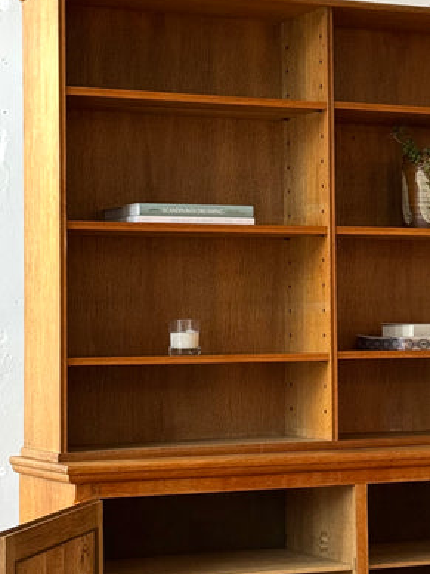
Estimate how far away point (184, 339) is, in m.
3.984
